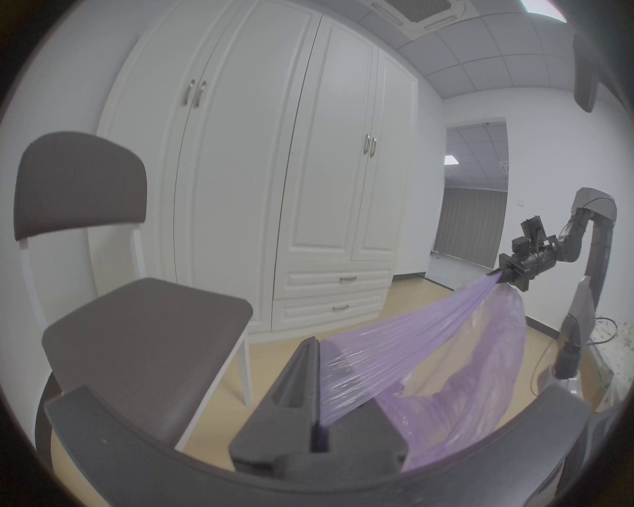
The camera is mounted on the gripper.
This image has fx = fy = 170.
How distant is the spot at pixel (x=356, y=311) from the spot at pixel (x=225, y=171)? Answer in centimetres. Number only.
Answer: 100.7
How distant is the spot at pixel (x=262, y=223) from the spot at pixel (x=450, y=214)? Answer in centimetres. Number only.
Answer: 707.2
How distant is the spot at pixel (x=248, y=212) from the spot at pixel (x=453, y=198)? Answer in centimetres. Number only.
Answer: 711.1
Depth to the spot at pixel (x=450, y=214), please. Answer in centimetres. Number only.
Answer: 527.6
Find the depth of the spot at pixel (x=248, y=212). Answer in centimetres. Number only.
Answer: 60.8
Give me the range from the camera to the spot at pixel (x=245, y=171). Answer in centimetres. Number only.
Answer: 56.0
